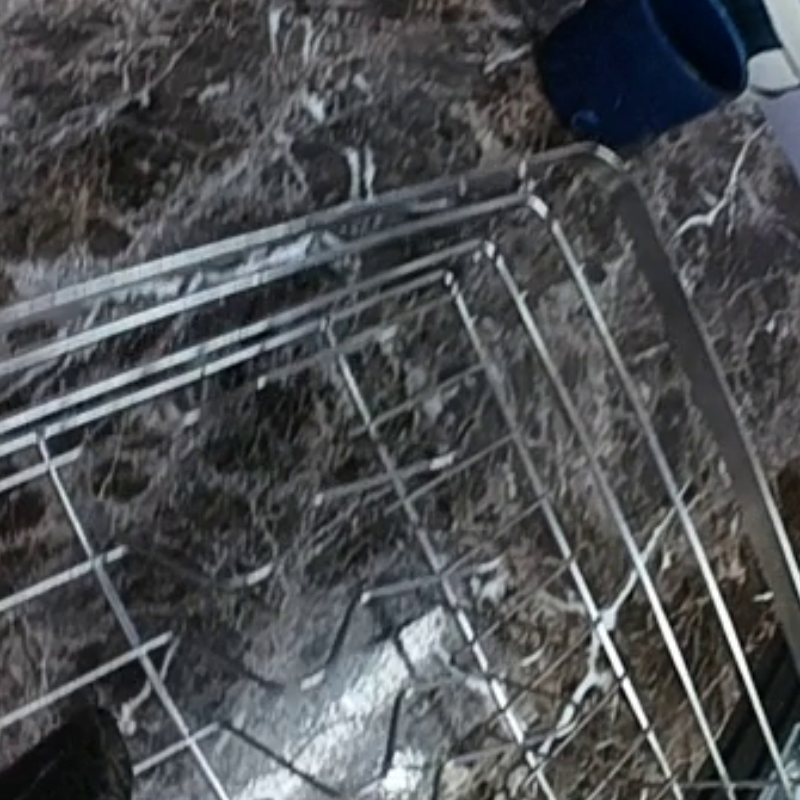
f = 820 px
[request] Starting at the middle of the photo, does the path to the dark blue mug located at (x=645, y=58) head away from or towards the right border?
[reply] towards
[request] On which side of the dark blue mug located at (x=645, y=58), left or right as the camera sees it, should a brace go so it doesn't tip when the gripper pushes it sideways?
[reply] right
